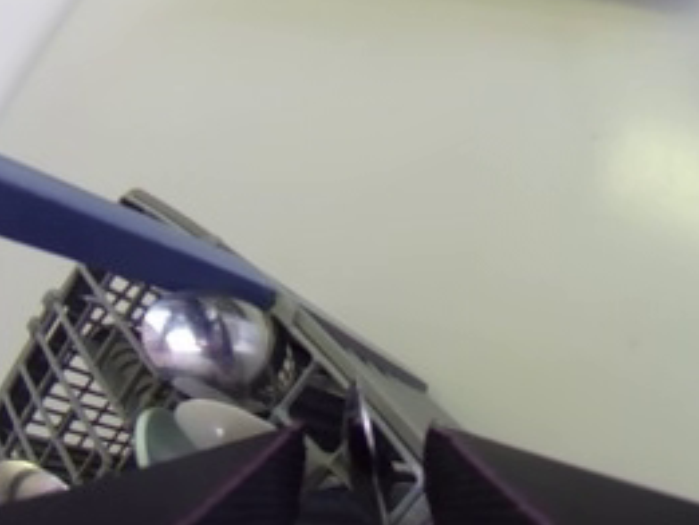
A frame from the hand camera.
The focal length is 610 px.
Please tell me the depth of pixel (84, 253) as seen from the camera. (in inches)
4.7

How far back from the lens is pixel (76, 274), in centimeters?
20.0

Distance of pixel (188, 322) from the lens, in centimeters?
14.0

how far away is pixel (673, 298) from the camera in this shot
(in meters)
0.217

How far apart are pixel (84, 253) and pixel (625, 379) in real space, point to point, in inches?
7.6

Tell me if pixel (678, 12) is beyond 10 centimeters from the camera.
Yes

